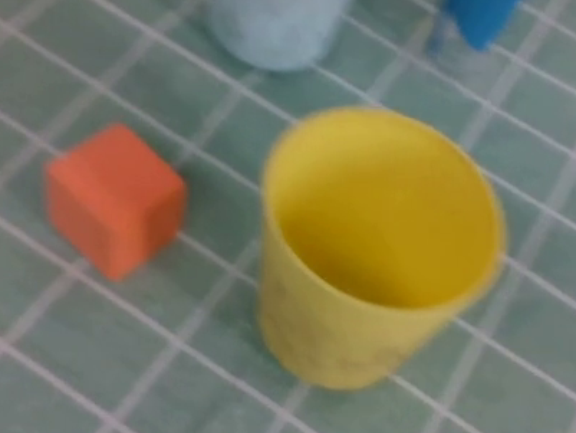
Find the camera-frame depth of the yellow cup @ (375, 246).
34.8 cm
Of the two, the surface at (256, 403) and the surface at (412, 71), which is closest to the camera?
the surface at (256, 403)
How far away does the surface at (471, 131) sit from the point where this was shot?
43.5 cm
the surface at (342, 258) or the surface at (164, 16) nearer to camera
the surface at (342, 258)
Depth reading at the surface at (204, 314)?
34.5 cm
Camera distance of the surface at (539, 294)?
38.7 cm
